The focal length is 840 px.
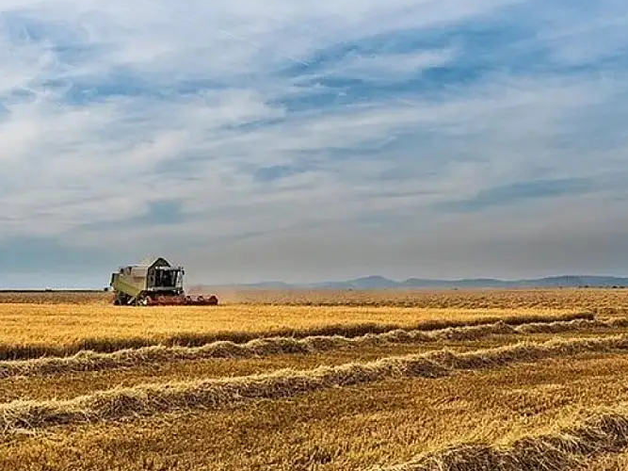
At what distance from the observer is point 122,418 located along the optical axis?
391 inches

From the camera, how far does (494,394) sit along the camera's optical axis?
12.3 metres

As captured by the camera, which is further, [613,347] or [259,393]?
[613,347]

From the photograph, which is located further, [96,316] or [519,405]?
[96,316]

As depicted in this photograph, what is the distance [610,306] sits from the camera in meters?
46.5

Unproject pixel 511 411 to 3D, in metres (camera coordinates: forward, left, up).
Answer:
(10.62, -2.48, -2.21)

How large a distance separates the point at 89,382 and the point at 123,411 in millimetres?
3511

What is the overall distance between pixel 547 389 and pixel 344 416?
3989 mm

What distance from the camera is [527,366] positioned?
16129 mm

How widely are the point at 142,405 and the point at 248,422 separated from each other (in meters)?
1.61

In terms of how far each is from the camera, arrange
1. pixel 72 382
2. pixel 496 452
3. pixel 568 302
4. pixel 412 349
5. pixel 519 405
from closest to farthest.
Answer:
1. pixel 496 452
2. pixel 519 405
3. pixel 72 382
4. pixel 412 349
5. pixel 568 302

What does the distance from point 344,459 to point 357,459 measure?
0.12 metres

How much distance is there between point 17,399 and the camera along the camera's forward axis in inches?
454

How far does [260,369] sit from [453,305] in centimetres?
3883

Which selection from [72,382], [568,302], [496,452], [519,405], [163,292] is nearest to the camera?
[496,452]

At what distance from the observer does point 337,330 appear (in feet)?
74.1

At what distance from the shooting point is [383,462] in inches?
299

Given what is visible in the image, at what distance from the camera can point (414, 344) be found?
69.6ft

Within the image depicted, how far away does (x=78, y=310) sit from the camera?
110ft

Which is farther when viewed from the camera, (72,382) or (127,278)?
(127,278)

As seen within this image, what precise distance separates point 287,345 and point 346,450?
36.6 ft

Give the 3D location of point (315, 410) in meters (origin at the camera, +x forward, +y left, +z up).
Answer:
(10.68, -0.02, -2.21)

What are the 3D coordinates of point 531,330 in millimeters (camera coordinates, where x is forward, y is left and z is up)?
(25667, -6605, -2877)
